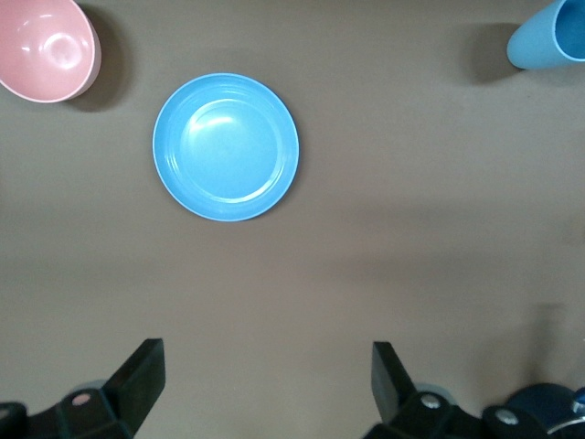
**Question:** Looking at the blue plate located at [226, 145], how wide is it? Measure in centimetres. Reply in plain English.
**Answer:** The width across the blue plate located at [226, 145] works out to 20.3 centimetres.

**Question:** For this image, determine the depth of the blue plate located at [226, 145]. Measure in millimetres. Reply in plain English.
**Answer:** The blue plate located at [226, 145] appears at a camera distance of 501 millimetres.

